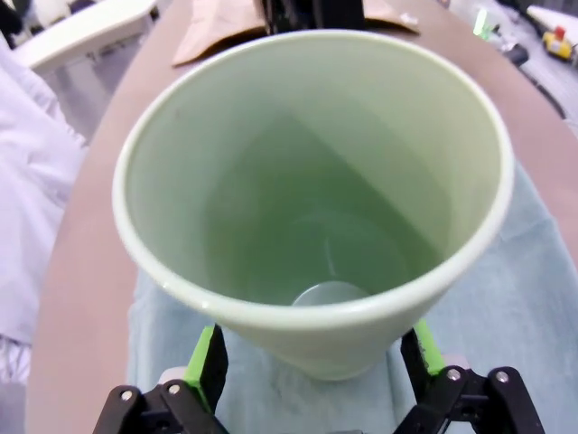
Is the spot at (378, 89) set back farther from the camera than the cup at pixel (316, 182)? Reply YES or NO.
NO
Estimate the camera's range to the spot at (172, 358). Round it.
About 19cm
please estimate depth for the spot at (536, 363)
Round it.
About 16cm
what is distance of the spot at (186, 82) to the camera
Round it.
About 9cm
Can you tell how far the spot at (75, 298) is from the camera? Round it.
About 24cm
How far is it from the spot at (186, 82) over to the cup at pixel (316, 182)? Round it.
About 6cm
